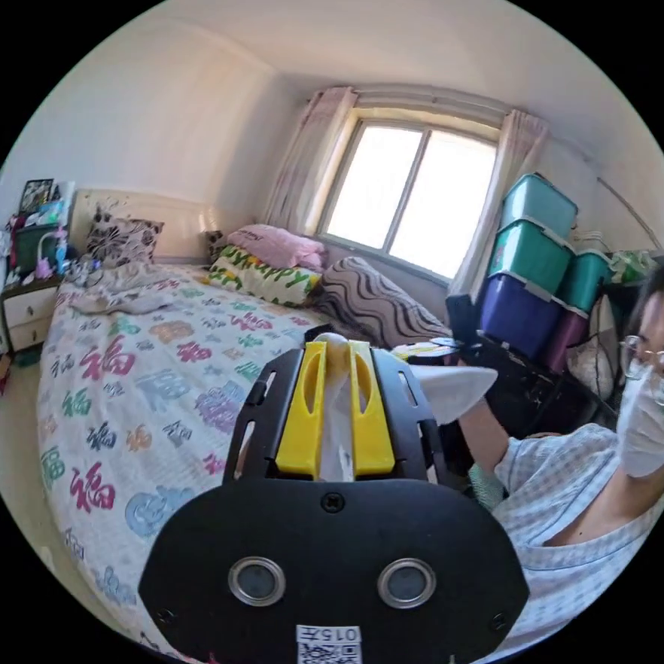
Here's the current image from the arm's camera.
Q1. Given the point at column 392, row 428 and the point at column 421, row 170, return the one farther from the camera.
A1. The point at column 421, row 170

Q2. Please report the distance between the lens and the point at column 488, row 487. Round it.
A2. 16 in

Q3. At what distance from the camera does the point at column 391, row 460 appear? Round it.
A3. 2 in

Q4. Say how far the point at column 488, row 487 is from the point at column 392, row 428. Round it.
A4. 28 in

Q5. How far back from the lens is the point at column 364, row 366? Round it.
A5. 4 in

